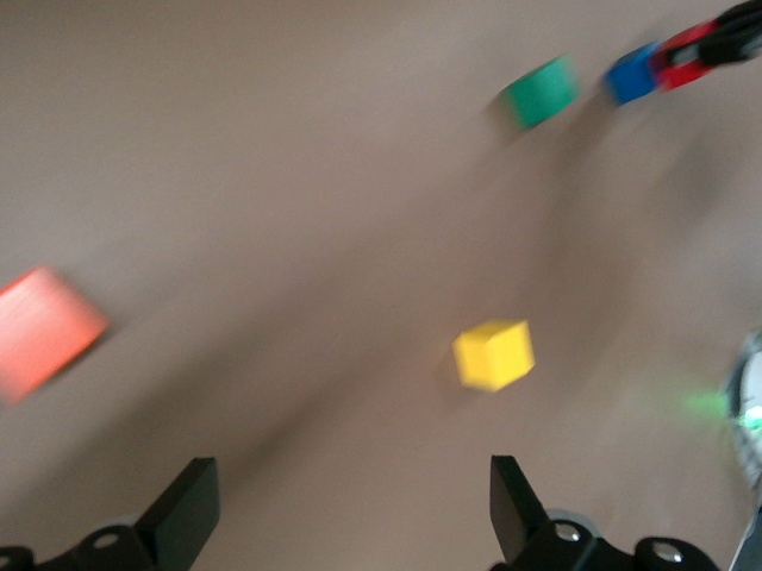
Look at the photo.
How far from the camera would you say the orange-red cube at (42, 327) is, in m?
around 0.258 meters
Would a move to the left bring the gripper in line with the orange-red cube at (42, 327)?
yes
